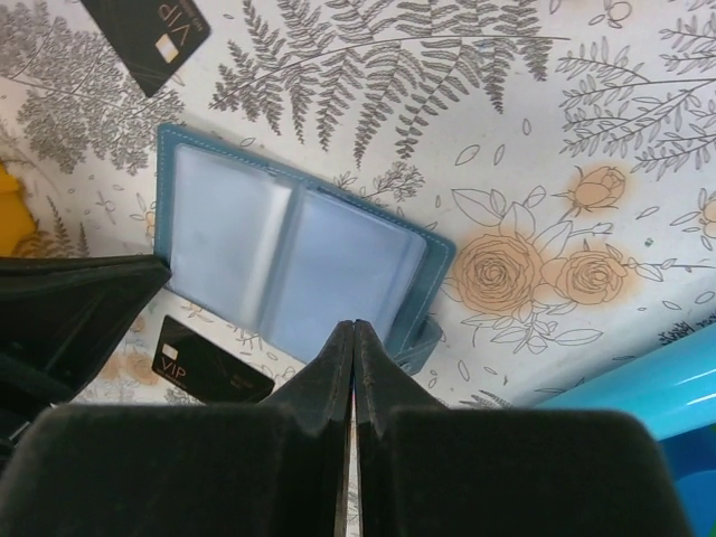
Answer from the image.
pixel x=345, y=291 z distance from camera: 9 inches.
distance from camera to pixel x=232, y=25: 8 inches.
pixel x=416, y=265 observed depth: 8 inches.
